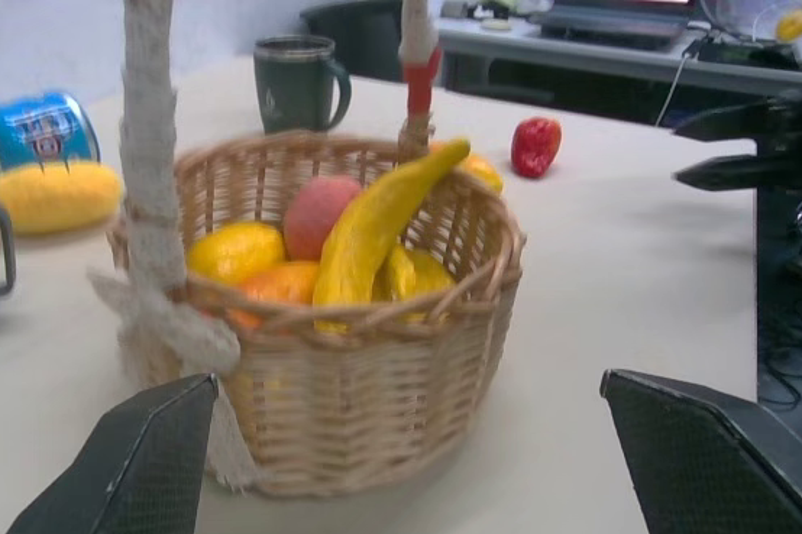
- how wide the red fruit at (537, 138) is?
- 1.8in
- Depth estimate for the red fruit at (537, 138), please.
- 22.2in
